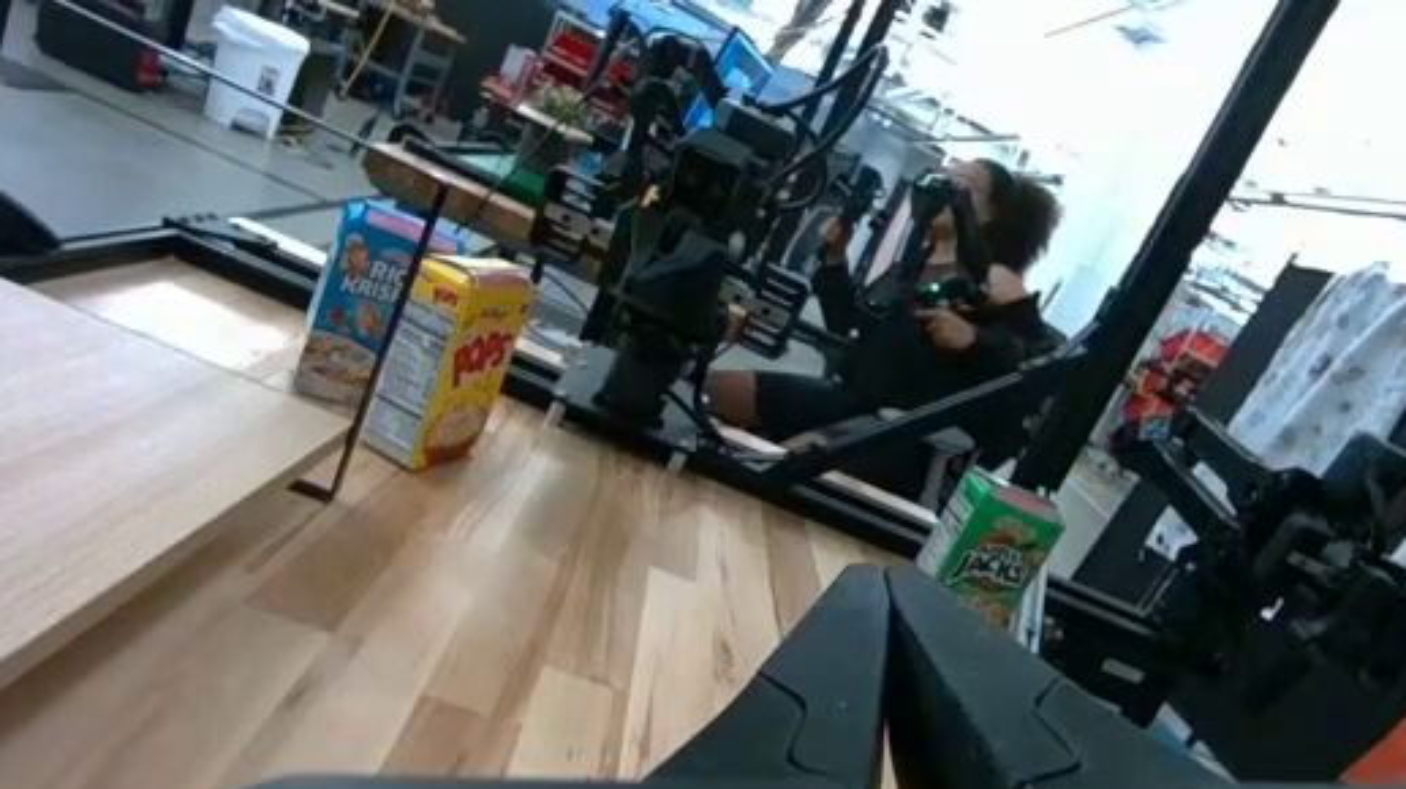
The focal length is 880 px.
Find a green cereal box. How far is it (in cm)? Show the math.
Pixel: (983, 556)
Edge pixels: (942, 518), (1037, 570)
Size in the image = √((1037 − 942)² + (570 − 518)²) = 108 px
Real size ≈ 8.4 cm
Depth = focal length × real size / size in the image = 880 × 8.4 / 108 = 68.4 cm
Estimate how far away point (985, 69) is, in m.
4.590
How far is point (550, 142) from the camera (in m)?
2.067
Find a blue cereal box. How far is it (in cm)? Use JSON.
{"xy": [354, 297], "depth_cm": 55.3}
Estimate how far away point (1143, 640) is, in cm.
88.5
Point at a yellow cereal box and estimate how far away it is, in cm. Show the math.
Pixel: (452, 349)
Edge pixels: (411, 466), (481, 260)
Size in the image = √((481 − 411)² + (466 − 260)²) = 218 px
Real size ≈ 13.4 cm
Depth = focal length × real size / size in the image = 880 × 13.4 / 218 = 54.1 cm
